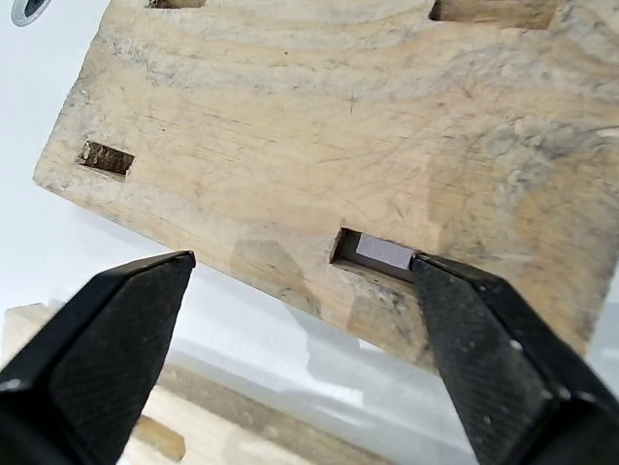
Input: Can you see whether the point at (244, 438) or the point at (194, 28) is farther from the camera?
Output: point at (194, 28)
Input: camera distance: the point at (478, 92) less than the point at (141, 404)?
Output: No
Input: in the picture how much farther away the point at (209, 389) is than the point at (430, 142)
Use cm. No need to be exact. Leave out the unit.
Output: 3
